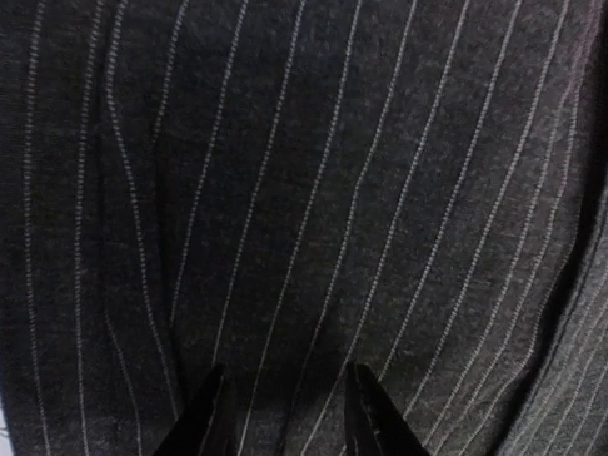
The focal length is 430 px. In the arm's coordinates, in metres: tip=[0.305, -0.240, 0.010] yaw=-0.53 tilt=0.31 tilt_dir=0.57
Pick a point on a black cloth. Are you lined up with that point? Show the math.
Black cloth: at (314, 122)
Going straight down, the gripper lands at: (289, 375)
Offset right in the image ≈ 0.006 m
Offset up in the image ≈ 0.060 m
Image right, in the arm's axes = (cos(yaw), sin(yaw)) = (cos(-0.53), sin(-0.53)) = (0.863, -0.506)
Image up, in the arm's axes = (-sin(yaw), cos(yaw)) = (0.506, 0.863)
Move = offset right × image right + offset up × image up = 0.006 × (0.863, -0.506) + 0.060 × (0.506, 0.863) = (0.036, 0.049) m
New position = tip + move = (0.305, -0.240) + (0.036, 0.049) = (0.341, -0.191) m
Distance to move = √(0.036² + 0.049²) = 0.061 m
Lined up (within 0.02 m)? 0.061 ≥ 0.02, so no
